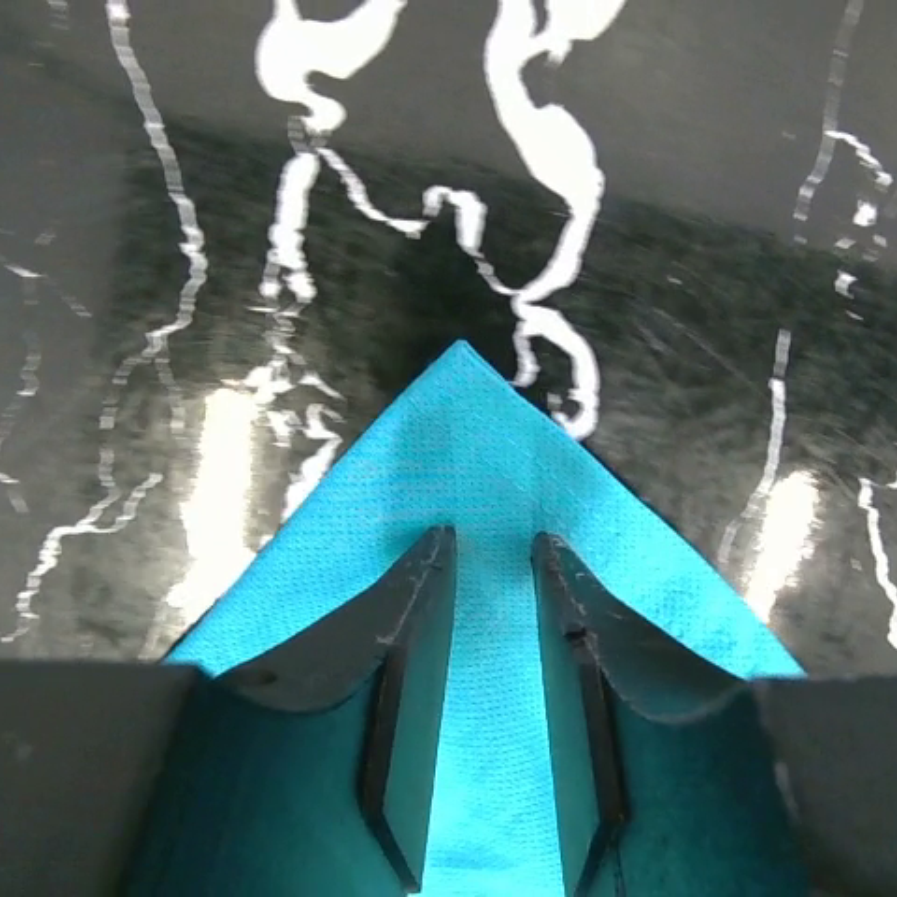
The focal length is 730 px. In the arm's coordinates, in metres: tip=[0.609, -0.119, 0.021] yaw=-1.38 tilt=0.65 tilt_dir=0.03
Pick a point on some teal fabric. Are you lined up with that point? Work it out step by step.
Teal fabric: at (466, 456)
Where the gripper would land, going straight down: (489, 547)
Offset right in the picture ~ -0.004 m
Offset up in the picture ~ 0.019 m
Picture right, in the arm's axes = (cos(yaw), sin(yaw)) = (cos(-1.38), sin(-1.38)) = (0.190, -0.982)
Picture up, in the arm's axes = (-sin(yaw), cos(yaw)) = (0.982, 0.190)
Move = offset right * picture right + offset up * picture up = -0.004 * (0.190, -0.982) + 0.019 * (0.982, 0.190) = (0.018, 0.008) m
Target = tip + move = (0.609, -0.119) + (0.018, 0.008) = (0.627, -0.111) m
Length of the move = sqrt(0.018**2 + 0.008**2) = 0.01970 m
Lined up (within 0.02 m)? 0.01970 < 0.02, so yes
